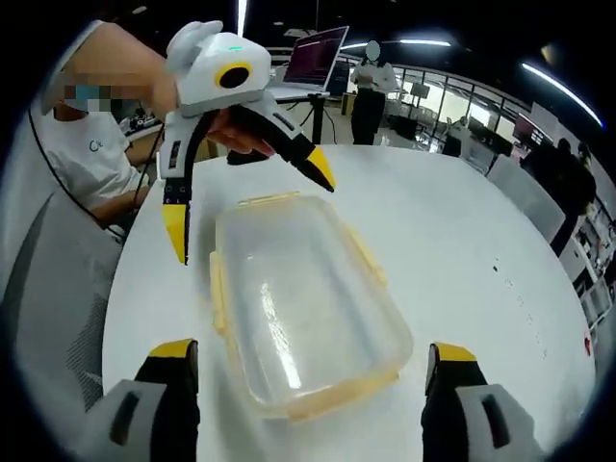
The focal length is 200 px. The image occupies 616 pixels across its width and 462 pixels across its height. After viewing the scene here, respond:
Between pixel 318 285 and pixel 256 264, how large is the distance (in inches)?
2.55

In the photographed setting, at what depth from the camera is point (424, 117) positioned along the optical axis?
3365 millimetres

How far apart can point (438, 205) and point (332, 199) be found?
0.751 ft

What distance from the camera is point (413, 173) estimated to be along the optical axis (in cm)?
44.9

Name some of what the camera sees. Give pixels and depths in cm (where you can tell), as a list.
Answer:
- clear plastic container (303,308)
- white round table (481,250): 26.8 cm
- laptop (313,58)
- white shirt (87,144)

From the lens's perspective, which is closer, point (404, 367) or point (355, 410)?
point (355, 410)

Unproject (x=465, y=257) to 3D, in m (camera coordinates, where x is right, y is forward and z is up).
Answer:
(0.250, 0.255, -0.018)

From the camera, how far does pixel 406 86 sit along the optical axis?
126.52 inches

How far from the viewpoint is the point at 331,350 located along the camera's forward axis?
146 millimetres

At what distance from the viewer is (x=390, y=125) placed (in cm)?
365.3

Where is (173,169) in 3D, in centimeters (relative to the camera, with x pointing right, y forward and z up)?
(-10.7, 12.7, 6.0)

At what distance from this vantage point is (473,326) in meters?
0.175

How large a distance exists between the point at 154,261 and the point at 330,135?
2887mm

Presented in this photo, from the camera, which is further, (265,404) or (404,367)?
(404,367)

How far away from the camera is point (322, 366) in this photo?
0.137 metres

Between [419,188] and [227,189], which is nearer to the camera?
[227,189]

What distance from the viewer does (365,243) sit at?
0.862 ft

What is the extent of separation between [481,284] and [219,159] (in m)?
0.598
